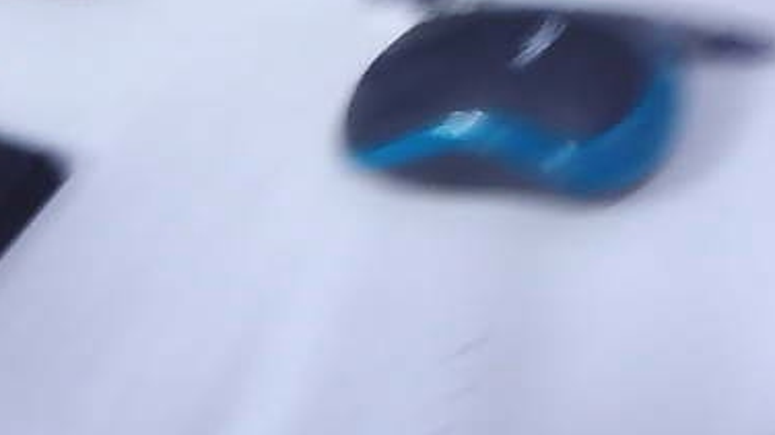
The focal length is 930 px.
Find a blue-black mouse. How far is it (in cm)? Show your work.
Location: (495, 97)
Edge pixels: (359, 85), (677, 113)
Apparent size = sqrt((677 - 359)**2 + (113 - 85)**2) = 319 px
Physical size ~ 8.5 cm
Distance = focal length * physical size / apparent size = 930 * 8.5 / 319 = 24.8 cm
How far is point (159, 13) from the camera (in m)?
0.372
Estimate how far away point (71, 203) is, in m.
0.314
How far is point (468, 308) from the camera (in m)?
0.236
